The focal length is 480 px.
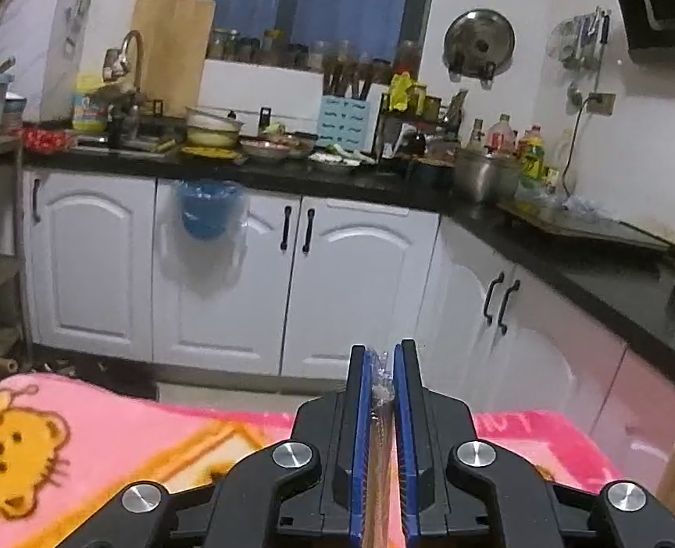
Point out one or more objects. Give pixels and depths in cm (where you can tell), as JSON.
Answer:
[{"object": "pink cartoon blanket", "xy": [15, 501], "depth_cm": 35.3}, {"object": "black countertop", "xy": [633, 275]}]

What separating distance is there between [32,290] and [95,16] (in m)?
1.057

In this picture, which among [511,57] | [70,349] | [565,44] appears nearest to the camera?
[70,349]

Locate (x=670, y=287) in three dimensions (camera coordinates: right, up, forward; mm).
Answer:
(656, -36, 789)

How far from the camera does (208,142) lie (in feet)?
4.890

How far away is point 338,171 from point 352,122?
0.417 metres

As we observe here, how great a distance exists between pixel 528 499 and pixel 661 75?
62.05 inches

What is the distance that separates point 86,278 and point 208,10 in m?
1.062

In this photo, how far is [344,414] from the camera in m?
0.091

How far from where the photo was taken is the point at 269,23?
1731 mm

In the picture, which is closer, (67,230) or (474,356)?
(474,356)

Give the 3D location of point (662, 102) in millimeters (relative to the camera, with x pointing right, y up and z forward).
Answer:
(974, 511, 1145)

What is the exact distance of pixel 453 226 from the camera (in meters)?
1.305

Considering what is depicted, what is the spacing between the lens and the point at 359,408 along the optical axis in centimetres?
9.2

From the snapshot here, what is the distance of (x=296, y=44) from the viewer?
1.758m

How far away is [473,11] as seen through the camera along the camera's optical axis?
165.1 centimetres

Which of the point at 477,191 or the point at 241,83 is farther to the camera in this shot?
the point at 241,83

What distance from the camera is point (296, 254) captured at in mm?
1371
